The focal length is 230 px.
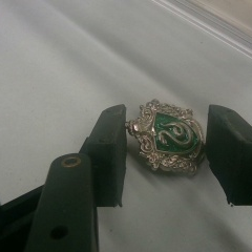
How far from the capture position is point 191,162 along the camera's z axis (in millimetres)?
99

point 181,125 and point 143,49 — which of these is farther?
point 143,49

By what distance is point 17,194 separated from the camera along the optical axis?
0.102 m

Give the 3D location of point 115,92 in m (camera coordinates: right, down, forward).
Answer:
(-0.006, -0.018, 0.124)

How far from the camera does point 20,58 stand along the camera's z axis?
138 millimetres

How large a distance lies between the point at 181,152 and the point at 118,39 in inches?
3.32

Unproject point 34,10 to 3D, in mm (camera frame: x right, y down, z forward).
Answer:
(-60, -76, 157)

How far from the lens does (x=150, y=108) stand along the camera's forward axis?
10.3 cm

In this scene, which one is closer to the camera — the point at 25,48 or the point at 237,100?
the point at 237,100

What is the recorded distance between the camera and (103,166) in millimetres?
72

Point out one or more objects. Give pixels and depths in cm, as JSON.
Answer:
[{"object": "small silver-and-green crest badge", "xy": [169, 138], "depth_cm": 9.8}]

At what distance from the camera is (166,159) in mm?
95

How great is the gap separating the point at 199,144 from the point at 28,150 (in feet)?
0.263

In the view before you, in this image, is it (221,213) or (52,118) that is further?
(52,118)

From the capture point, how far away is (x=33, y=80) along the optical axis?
13.0 centimetres

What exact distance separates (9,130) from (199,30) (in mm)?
125

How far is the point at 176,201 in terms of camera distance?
9.7 cm

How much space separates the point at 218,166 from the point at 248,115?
4.9 centimetres
